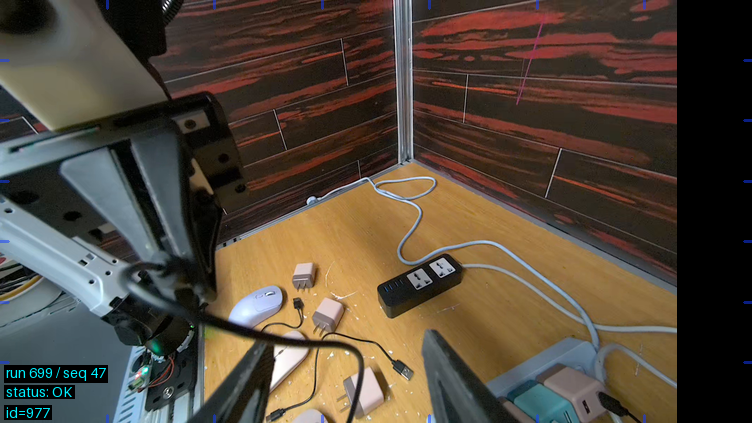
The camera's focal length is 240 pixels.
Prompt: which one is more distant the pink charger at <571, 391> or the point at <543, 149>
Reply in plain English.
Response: The point at <543, 149> is the farther one.

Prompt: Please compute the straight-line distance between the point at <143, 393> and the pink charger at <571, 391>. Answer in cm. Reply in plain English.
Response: ~59.3 cm

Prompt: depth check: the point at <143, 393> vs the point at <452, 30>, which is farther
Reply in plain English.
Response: The farther one is the point at <452, 30>.

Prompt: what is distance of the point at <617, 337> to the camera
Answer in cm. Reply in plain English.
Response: It's 33.5 cm away.

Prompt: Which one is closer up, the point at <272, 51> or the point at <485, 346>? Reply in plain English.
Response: The point at <485, 346> is nearer the lens.

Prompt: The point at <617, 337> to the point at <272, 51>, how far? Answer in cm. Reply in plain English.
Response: 80.6 cm

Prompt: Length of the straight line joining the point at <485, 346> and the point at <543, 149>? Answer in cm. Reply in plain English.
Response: I'd say 37.3 cm.

